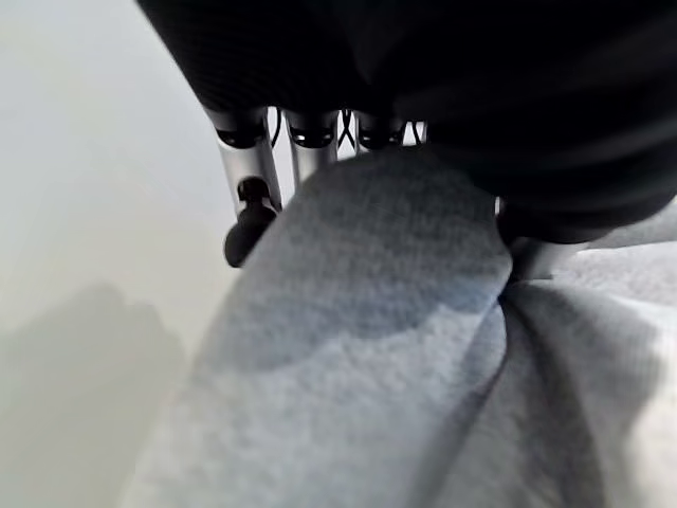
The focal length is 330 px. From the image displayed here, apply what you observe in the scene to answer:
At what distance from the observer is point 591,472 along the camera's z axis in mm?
64

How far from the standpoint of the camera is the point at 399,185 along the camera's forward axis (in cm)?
8.6

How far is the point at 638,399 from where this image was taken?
64 mm

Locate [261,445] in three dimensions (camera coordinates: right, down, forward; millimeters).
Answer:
(-16, 32, 62)

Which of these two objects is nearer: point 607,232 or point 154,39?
point 607,232

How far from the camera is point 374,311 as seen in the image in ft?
0.244

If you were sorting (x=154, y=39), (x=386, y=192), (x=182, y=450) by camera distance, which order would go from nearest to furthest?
(x=182, y=450)
(x=386, y=192)
(x=154, y=39)

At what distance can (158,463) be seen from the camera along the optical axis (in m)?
0.063

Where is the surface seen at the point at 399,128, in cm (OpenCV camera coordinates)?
(1.8, -4.8, 11.0)

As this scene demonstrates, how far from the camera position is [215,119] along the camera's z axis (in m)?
0.093

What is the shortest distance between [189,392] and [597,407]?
83mm

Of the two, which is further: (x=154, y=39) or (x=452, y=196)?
(x=154, y=39)

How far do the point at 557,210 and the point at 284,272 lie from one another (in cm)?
6.2

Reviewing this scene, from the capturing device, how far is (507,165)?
0.218 ft

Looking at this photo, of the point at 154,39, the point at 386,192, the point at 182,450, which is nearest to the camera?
the point at 182,450

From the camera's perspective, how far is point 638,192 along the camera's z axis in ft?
0.206

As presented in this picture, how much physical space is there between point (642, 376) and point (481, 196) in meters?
0.052

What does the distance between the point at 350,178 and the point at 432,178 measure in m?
0.022

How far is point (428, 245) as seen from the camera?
0.082 m

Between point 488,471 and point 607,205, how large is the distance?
6.0cm

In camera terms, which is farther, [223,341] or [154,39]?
[154,39]

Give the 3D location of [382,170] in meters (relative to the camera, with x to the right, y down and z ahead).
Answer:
(0.010, -0.027, 0.087)

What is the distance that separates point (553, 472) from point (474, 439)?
1.6 cm
